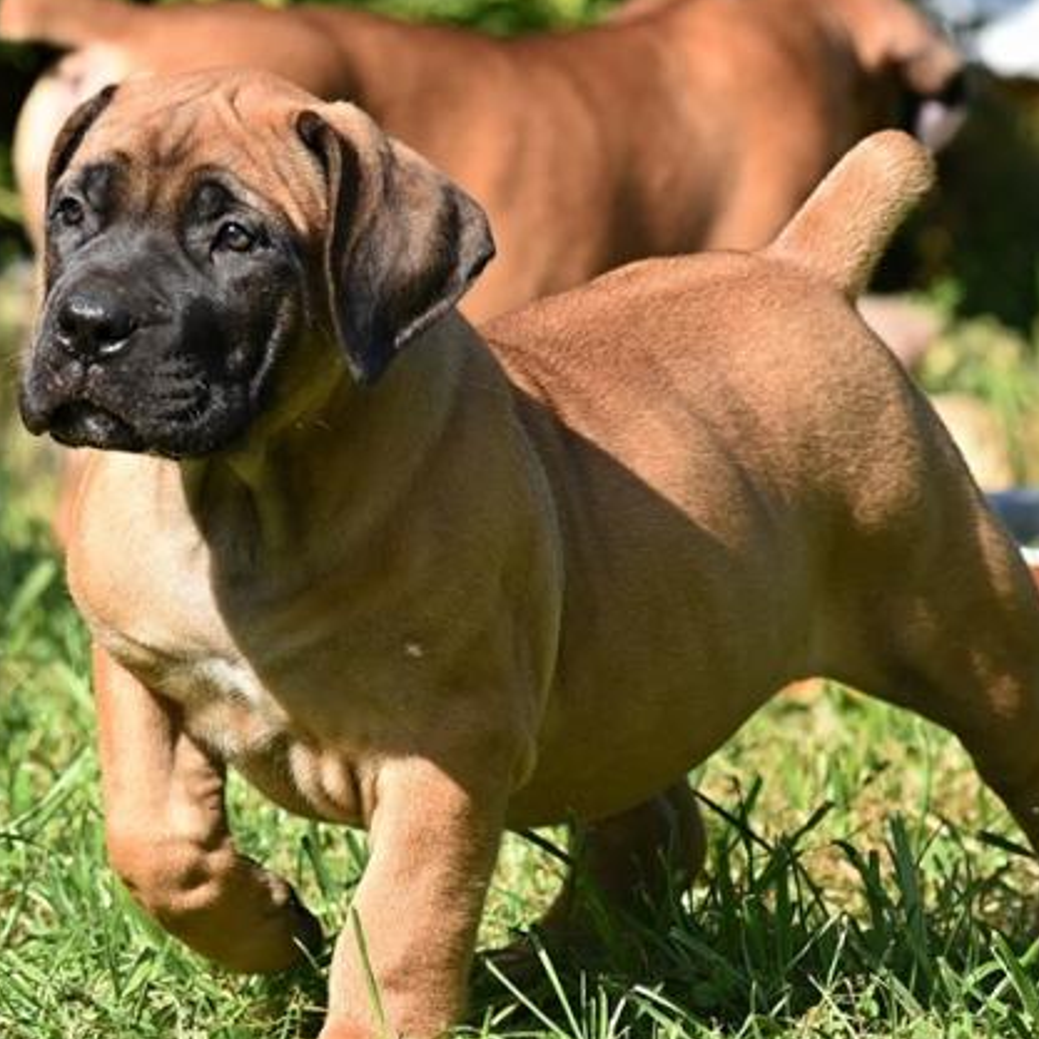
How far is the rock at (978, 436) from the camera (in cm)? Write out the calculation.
Edge pixels: (950, 392), (1006, 490)
Real span ≈ 27.3 cm
Span in the image = √((1006 − 950)² + (490 − 392)²) = 113 px
Focal length ≈ 3200 px
Distance = focal length × real span / span in the image = 3200 × 27.3 / 113 = 773.1 cm
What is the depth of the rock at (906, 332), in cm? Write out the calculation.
Edge pixels: (863, 297), (921, 363)
Real span ≈ 23.6 cm
Span in the image = √((921 − 863)² + (363 − 297)²) = 88 px
Distance = focal length × real span / span in the image = 3200 × 23.6 / 88 = 858.2 cm
